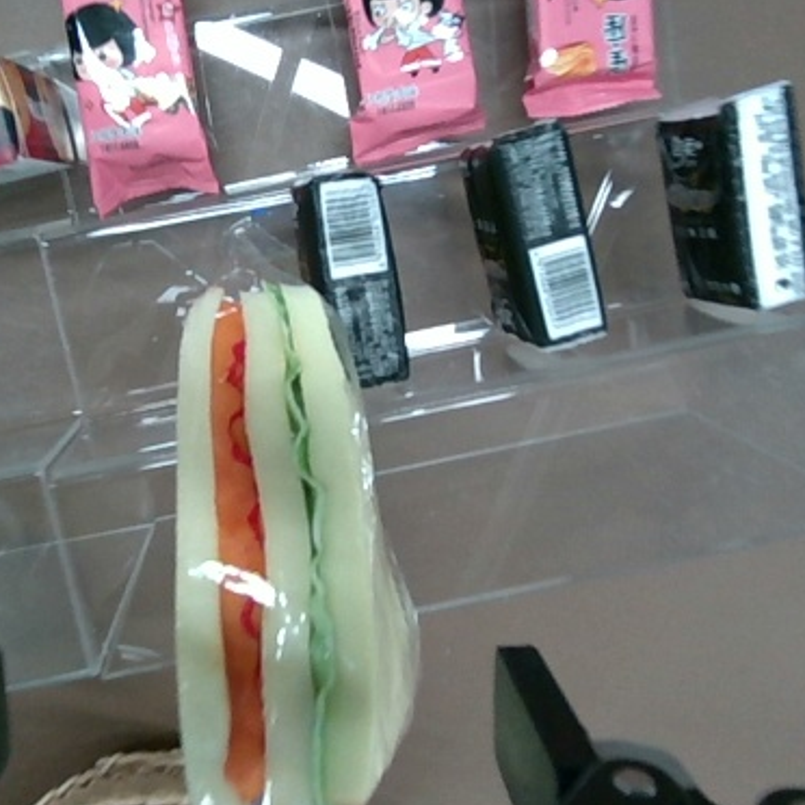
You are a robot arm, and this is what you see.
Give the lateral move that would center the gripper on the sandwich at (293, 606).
Right by 5 millimetres
